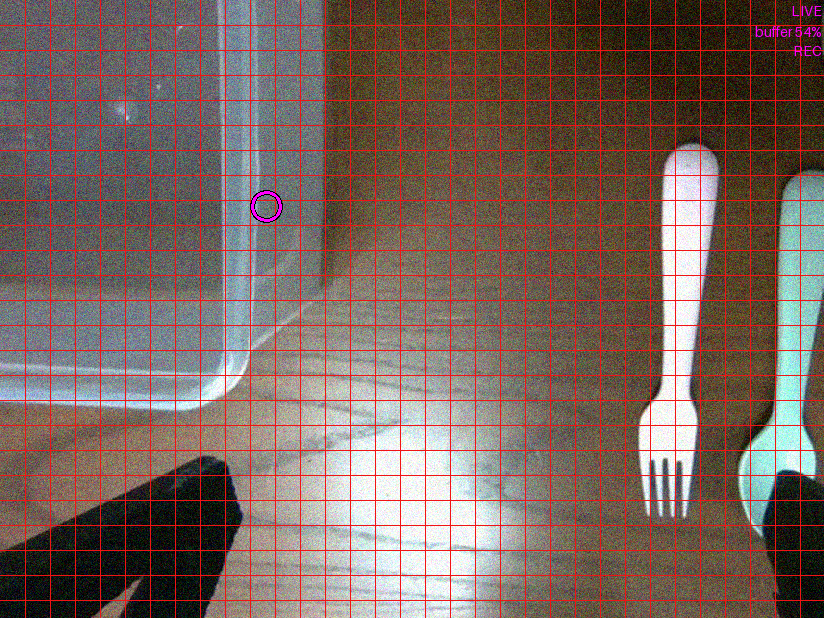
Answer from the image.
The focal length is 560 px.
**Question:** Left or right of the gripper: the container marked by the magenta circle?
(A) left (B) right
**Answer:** (A)

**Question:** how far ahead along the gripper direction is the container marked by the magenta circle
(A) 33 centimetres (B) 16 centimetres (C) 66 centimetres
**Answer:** (B)

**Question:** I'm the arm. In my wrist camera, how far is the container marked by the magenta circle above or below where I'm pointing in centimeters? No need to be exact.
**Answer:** 1 centimetre up

